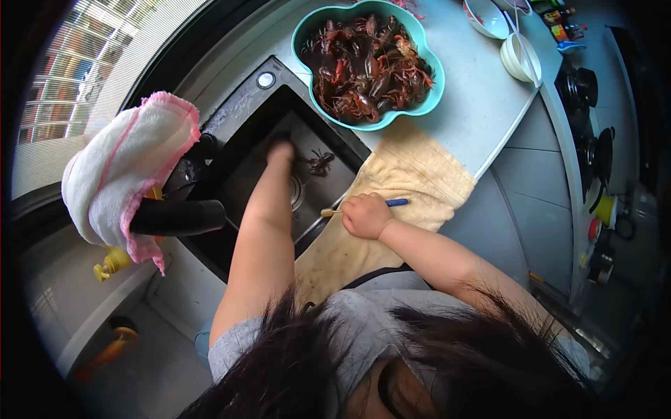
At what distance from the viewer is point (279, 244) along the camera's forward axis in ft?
0.997

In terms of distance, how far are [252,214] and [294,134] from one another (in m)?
0.353

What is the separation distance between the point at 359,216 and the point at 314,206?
0.369 m

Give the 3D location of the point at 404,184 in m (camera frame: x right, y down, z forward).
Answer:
(0.124, -0.033, 0.427)

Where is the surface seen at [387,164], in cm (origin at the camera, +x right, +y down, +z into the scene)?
(8.8, -7.0, 41.9)

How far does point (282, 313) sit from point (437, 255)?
0.245m

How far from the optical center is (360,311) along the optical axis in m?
0.228

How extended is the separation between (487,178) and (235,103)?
163.5 cm

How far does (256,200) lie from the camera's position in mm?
346

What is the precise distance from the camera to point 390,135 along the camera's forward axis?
0.408 metres

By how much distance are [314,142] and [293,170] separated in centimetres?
10.1

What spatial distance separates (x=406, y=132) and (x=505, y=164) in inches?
51.04

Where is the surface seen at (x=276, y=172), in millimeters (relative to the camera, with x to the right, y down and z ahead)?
(-129, -54, 406)

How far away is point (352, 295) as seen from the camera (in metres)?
0.254

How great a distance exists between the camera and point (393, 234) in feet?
1.234

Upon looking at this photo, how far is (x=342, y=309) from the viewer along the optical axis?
0.235 m

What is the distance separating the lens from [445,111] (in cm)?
41.4

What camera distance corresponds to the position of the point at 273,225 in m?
0.317
